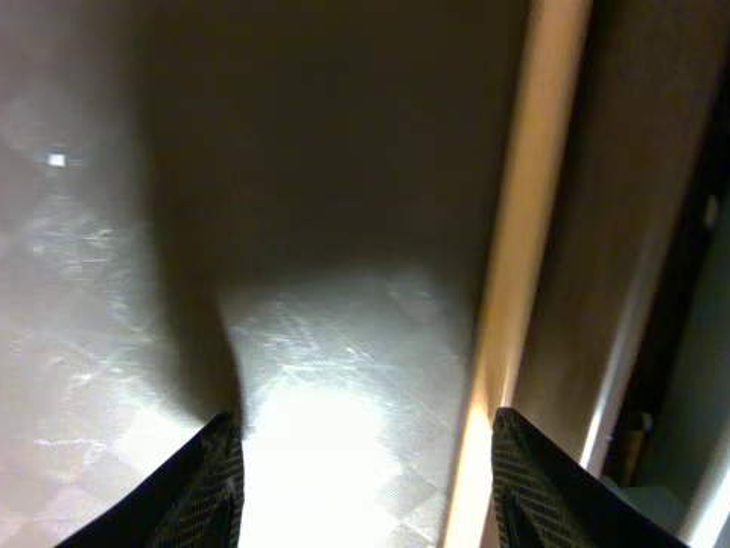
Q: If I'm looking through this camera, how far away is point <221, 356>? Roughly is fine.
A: 4 inches
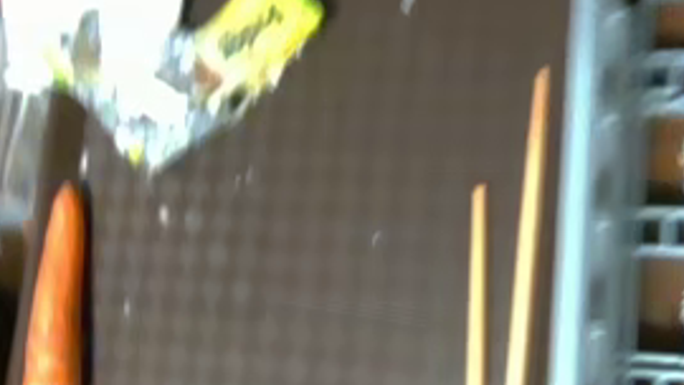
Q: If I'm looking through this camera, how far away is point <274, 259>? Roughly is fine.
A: 17 inches
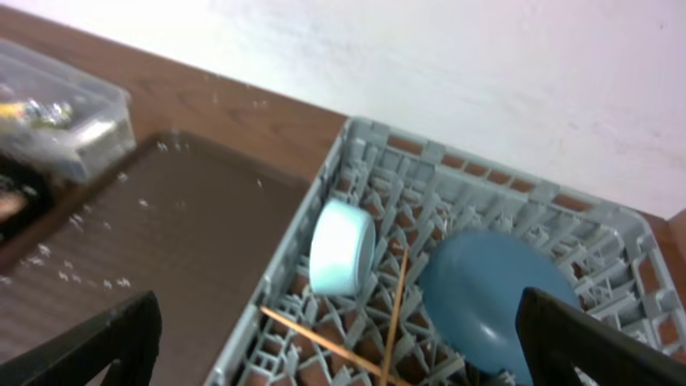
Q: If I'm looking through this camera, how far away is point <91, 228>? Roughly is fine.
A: 18 inches
